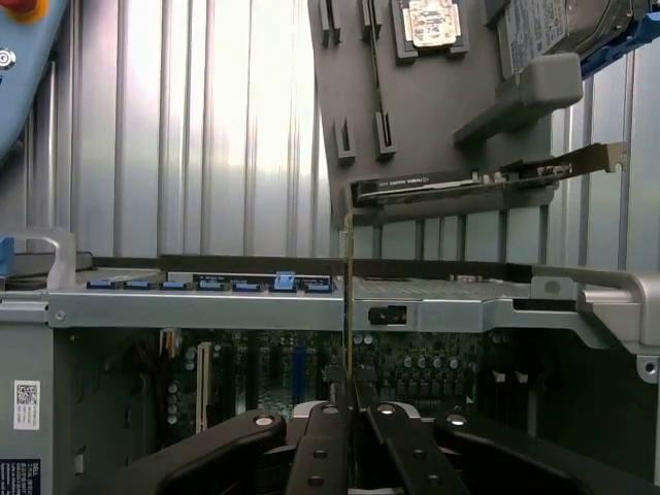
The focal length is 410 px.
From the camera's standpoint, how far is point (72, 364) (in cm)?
22.7

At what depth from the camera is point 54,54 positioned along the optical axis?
363 mm

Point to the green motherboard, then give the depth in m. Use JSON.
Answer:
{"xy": [433, 366], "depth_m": 0.358}

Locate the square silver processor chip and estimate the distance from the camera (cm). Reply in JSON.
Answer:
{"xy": [431, 21], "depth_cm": 35.4}

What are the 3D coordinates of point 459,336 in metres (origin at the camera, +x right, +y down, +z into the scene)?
(0.117, 0.076, 0.364)

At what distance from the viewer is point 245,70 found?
370mm

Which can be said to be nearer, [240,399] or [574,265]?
[240,399]

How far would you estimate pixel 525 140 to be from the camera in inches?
14.66

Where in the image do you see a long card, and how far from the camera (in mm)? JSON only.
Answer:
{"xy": [464, 184], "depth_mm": 297}

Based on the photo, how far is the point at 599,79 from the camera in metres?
0.385

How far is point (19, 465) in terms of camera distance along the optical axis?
210 mm

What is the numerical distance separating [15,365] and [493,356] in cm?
34.9

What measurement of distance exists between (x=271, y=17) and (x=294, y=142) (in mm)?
118

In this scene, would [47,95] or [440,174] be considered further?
[47,95]

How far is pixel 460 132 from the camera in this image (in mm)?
351

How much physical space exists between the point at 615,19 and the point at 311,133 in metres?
0.231

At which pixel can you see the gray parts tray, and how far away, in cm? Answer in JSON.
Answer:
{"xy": [433, 113], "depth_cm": 36.8}

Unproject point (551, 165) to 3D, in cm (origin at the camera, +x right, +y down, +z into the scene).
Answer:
(17.5, -6.9, 31.7)

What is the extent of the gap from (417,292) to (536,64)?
15.0cm

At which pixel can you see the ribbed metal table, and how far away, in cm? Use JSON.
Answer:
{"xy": [206, 124], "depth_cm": 36.8}

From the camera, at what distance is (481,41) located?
1.211 ft

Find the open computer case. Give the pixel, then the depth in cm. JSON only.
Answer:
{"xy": [206, 307], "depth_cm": 20.6}

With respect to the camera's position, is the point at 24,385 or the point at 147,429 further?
the point at 147,429
